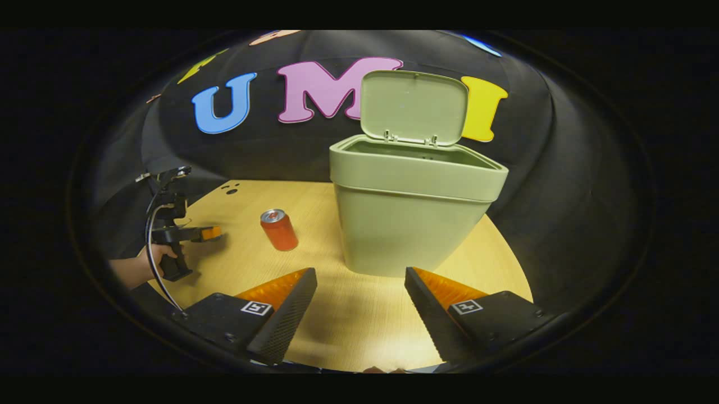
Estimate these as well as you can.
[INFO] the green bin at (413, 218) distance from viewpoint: 0.189 meters
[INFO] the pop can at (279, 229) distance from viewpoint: 0.307 meters
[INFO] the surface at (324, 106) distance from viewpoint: 0.398 meters
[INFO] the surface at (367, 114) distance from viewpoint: 0.263 meters
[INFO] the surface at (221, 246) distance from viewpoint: 0.341 meters
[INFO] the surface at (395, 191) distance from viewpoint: 0.166 meters
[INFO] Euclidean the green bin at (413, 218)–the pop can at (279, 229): 0.251 meters
